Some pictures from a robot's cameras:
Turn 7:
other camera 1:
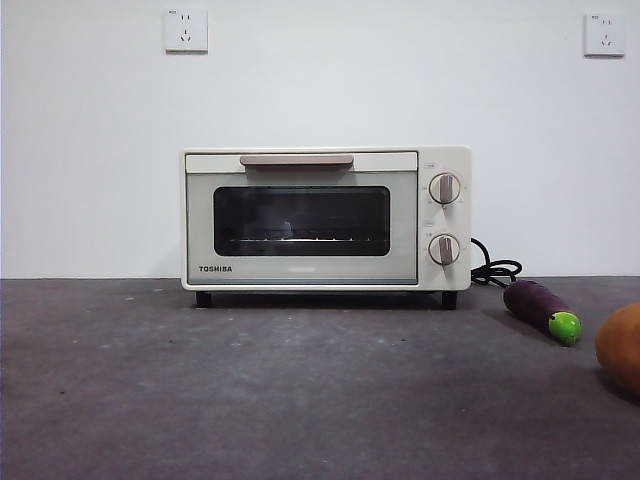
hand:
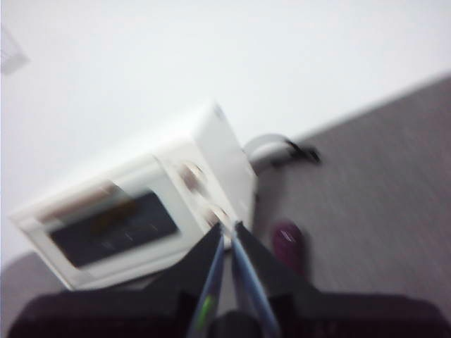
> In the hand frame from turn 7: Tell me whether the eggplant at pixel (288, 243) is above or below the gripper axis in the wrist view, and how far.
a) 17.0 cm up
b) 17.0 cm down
b)
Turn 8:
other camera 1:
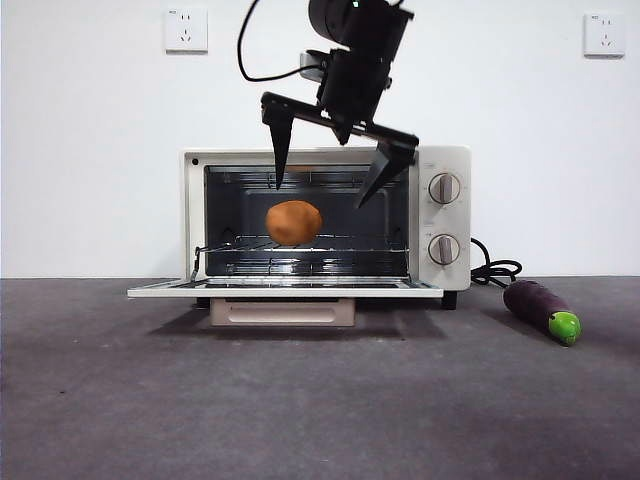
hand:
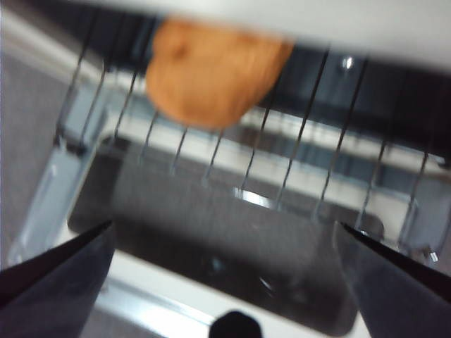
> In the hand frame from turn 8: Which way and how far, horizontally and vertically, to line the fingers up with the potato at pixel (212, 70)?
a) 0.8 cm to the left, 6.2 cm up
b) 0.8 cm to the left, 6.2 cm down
a)
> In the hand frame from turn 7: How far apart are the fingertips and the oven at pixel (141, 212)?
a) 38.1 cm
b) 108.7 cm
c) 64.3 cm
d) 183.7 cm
a)
